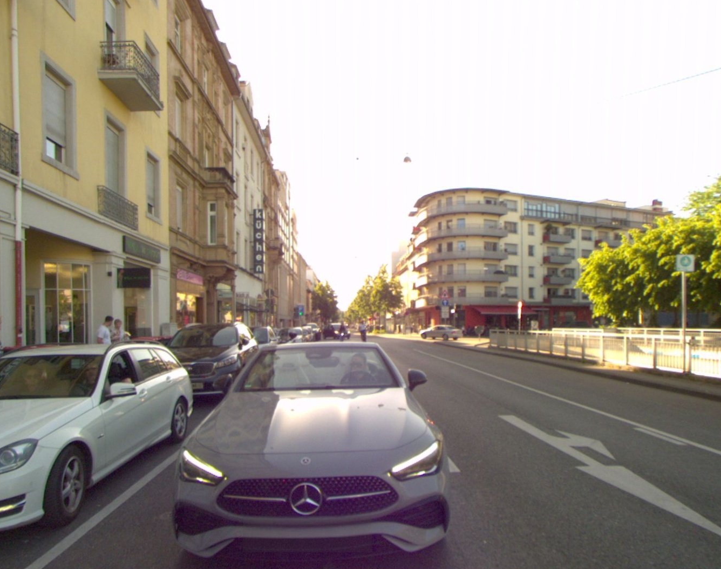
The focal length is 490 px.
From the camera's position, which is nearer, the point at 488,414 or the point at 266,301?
the point at 488,414

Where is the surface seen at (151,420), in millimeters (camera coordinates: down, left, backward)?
(1602, 2459, -5539)

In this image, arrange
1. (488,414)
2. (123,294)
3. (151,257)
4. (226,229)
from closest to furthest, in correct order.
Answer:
(488,414) → (123,294) → (151,257) → (226,229)

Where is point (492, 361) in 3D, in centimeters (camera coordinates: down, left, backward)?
(333, -560, -2105)

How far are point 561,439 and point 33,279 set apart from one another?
44.3ft

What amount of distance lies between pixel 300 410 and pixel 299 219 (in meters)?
78.2

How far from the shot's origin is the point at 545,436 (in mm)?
6973

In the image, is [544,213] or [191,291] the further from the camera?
[544,213]

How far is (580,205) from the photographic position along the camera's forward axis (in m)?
70.7

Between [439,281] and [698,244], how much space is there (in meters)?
37.3

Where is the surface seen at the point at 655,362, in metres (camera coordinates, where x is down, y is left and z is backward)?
(2.18, -8.05, -13.62)

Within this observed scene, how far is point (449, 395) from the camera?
36.2 feet

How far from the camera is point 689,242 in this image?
1107 inches

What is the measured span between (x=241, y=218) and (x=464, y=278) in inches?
1367

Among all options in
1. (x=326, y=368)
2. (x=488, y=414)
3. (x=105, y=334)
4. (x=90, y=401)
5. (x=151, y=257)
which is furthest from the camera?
(x=151, y=257)

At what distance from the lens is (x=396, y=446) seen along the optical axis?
10.5ft

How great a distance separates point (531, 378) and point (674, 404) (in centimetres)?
463

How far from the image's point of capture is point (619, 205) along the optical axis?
73517mm

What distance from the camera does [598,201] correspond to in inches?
3182

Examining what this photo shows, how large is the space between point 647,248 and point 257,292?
88.4 feet

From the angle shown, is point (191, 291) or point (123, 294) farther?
point (191, 291)

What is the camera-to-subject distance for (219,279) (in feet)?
84.0

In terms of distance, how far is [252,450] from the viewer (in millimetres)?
3124
